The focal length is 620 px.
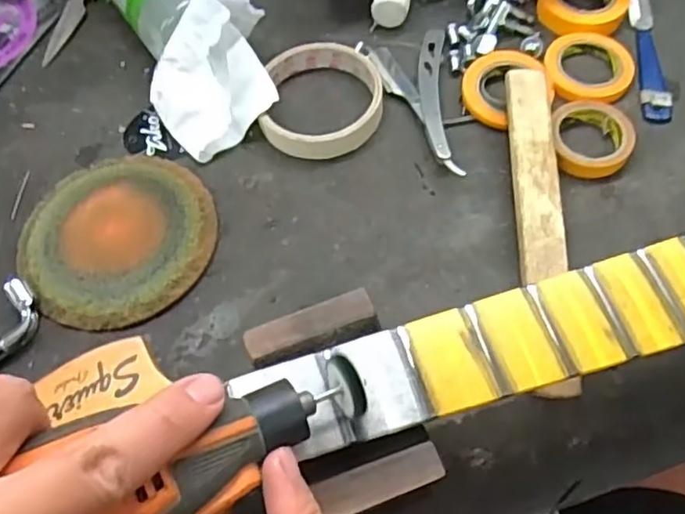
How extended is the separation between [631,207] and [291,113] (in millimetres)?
226

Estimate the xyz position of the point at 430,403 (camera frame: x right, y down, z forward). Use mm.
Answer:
(37, 61, 261)

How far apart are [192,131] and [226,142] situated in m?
0.028

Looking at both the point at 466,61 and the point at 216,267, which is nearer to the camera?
the point at 216,267

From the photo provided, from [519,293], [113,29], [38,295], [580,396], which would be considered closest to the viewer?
[519,293]

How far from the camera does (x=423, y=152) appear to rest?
1.331ft

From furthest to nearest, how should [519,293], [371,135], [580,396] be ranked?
[371,135] > [580,396] > [519,293]

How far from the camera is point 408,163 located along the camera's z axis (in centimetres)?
40.2

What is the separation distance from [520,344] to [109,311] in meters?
0.228

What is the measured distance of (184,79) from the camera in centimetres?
40.7

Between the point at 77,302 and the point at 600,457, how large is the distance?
0.295 metres

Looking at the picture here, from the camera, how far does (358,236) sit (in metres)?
0.379

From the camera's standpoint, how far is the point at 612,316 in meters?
0.278

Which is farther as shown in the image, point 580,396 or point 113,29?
point 113,29

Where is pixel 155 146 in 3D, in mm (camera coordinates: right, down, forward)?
(-128, -75, 422)

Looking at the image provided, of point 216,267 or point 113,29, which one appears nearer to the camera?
point 216,267

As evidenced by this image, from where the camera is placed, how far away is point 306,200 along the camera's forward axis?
393mm

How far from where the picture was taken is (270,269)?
1.221 ft

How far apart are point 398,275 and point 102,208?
7.41 inches

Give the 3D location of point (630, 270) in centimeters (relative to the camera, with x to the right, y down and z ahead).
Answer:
(13.2, 0.6, 28.8)

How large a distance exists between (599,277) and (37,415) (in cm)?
23.9

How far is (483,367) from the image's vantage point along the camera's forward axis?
10.53 inches

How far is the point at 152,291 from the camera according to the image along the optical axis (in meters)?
0.360
